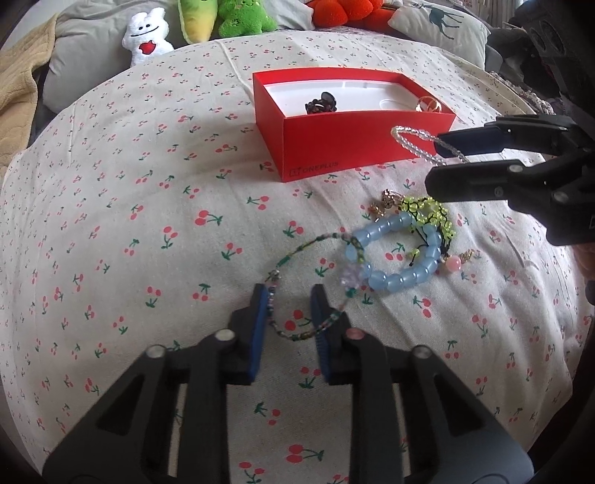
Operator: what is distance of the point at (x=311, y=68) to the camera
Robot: 17.4 centimeters
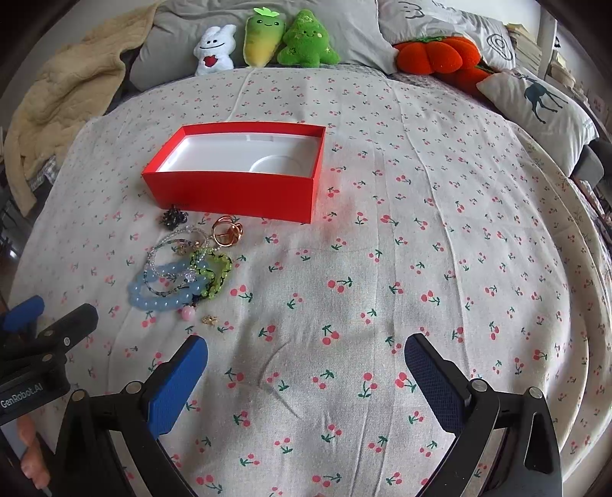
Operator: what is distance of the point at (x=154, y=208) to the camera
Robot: 22.5 centimeters
